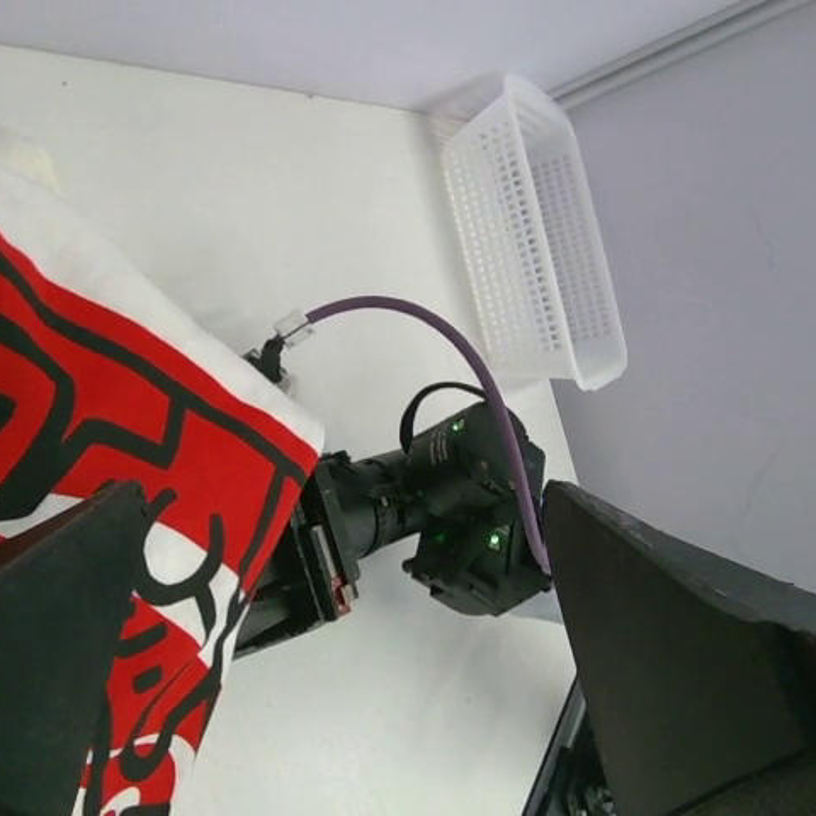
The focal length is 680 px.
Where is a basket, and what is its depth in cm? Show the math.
Location: (512, 165)
Endpoints: (497, 97), (563, 378)
Apparent size = √((563 - 497)² + (378 - 97)²) = 289 px
Physical size ≈ 30.0 cm
Distance = focal length × physical size / apparent size = 680 × 30.0 / 289 = 70.6 cm
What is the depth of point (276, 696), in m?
0.41
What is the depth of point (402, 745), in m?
0.51
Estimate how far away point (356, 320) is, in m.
0.57
